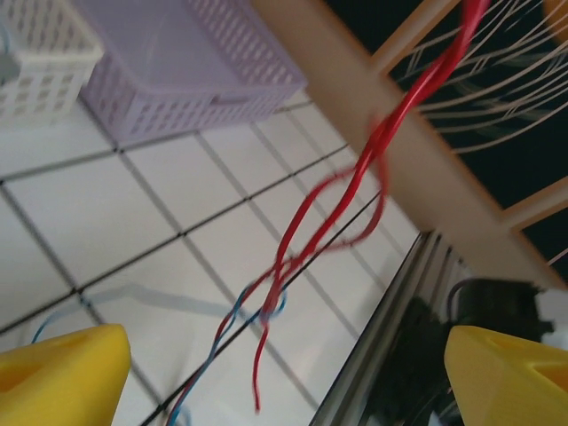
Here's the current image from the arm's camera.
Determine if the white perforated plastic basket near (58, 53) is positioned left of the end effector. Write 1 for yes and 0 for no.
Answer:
1
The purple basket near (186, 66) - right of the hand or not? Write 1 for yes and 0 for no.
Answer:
0
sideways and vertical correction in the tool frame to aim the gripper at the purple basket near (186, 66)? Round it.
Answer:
To center the purple basket near (186, 66) on the tool axis, the gripper moves 13 centimeters to the left and 4 centimeters up.
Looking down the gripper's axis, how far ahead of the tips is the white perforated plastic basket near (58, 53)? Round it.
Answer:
19 centimeters in the pointing direction.
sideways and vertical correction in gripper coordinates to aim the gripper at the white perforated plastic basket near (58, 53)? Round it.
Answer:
You'd move 16 centimeters to the left and 7 centimeters up.
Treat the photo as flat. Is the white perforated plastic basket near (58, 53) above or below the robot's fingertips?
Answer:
In the photo, the white perforated plastic basket near (58, 53) is above the robot's fingertips.
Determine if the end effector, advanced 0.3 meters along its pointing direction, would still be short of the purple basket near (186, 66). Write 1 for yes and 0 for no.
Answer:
1
